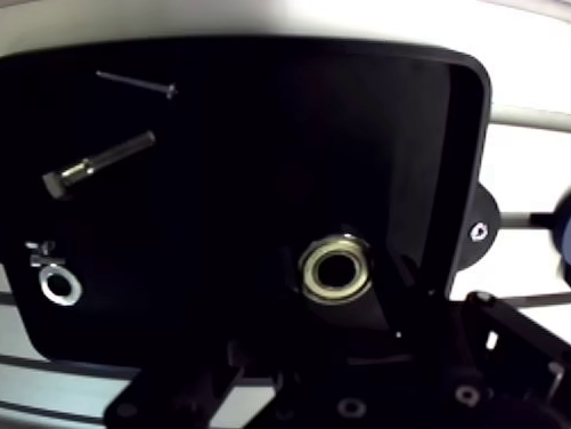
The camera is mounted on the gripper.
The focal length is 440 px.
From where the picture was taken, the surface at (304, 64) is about 14.8 cm away.
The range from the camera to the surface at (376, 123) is 15.8 cm.
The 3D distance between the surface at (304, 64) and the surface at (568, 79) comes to 11.9 cm.
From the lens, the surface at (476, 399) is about 8.0 cm away.
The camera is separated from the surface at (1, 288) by 19.3 cm.
